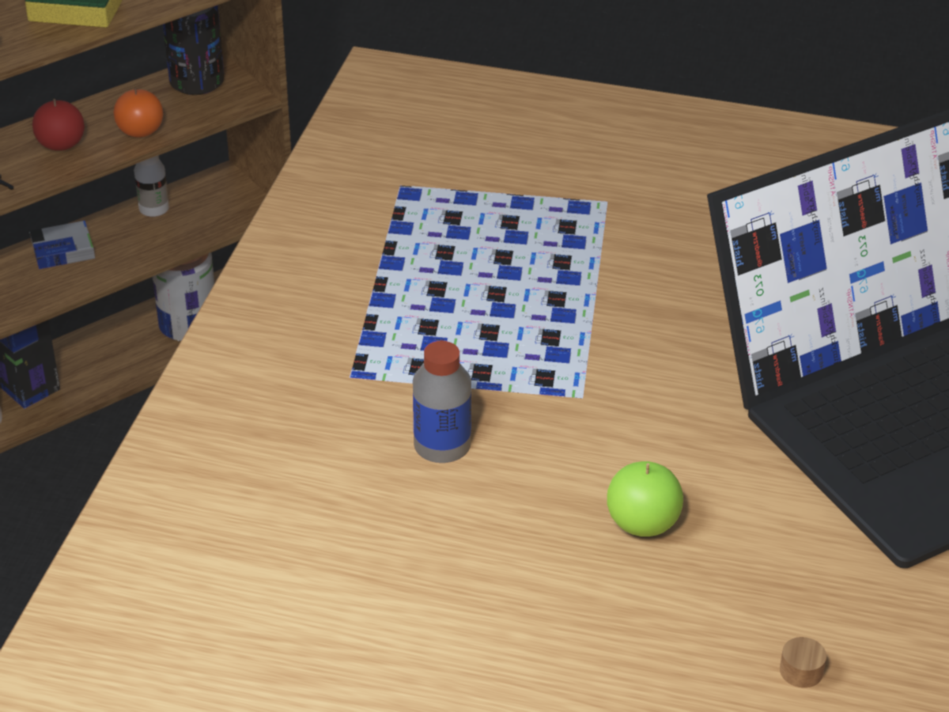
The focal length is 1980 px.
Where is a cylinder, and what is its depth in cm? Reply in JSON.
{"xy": [803, 662], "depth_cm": 149.8}
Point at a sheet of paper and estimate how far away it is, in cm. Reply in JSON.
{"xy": [486, 289], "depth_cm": 187.0}
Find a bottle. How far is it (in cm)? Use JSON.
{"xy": [442, 405], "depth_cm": 164.7}
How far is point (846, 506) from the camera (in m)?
1.638
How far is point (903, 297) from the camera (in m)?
1.781
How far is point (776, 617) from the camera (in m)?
1.559
